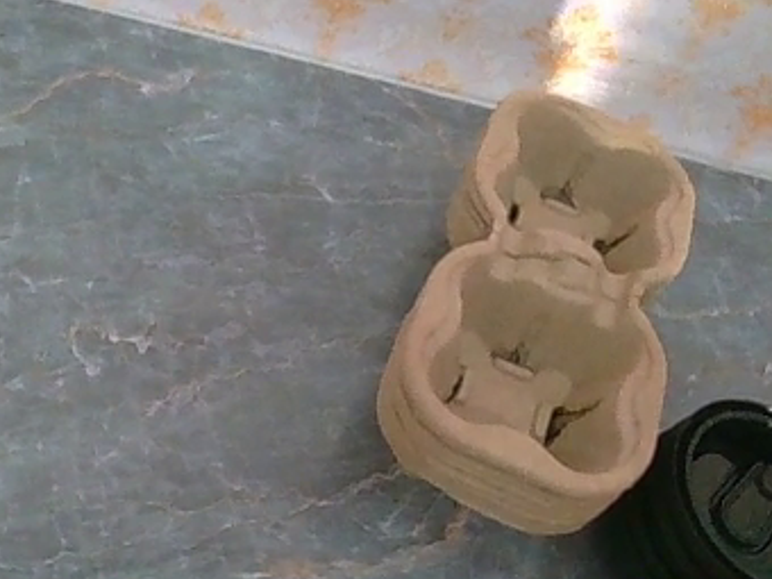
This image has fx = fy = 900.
Across, is the brown pulp cup carrier near <521, 400> bigger than 15 centimetres?
No.
